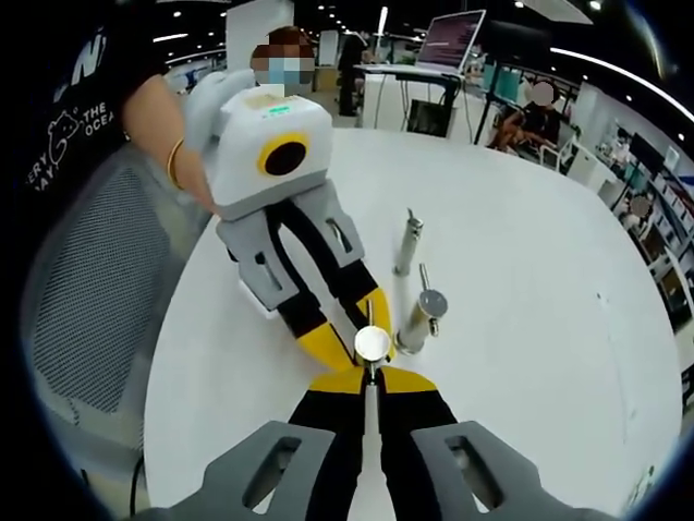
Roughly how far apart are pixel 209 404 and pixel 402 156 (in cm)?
46.4

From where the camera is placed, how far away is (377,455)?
0.119 metres

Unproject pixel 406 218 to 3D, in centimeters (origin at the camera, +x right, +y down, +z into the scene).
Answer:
(7.4, -5.3, 27.8)

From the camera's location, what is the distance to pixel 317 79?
359.8 centimetres

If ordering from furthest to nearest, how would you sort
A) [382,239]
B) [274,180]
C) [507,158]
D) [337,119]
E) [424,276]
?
[337,119] > [507,158] > [382,239] > [424,276] > [274,180]

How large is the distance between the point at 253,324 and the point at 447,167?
409mm

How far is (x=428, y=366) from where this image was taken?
16.3 centimetres

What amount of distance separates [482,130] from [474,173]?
1.787 meters

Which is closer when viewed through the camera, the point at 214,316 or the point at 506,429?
the point at 506,429

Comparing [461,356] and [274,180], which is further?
[461,356]

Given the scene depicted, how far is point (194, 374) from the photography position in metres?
0.150

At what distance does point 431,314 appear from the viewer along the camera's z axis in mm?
125

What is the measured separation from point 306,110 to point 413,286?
17.7 cm

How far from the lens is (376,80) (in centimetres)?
149.9

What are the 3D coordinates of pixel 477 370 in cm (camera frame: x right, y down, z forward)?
(11.0, 9.3, 15.8)

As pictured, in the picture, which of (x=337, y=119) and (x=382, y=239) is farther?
(x=337, y=119)

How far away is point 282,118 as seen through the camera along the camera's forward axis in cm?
8.6

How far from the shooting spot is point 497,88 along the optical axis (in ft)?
3.428

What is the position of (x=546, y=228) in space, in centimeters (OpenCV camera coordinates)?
(34.4, -5.9, 28.8)

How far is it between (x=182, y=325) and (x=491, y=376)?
29.1cm

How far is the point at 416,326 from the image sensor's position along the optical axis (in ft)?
0.461

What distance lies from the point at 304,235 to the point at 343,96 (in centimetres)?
370.8

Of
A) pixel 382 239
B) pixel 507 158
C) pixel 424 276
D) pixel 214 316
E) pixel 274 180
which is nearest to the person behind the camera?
pixel 274 180
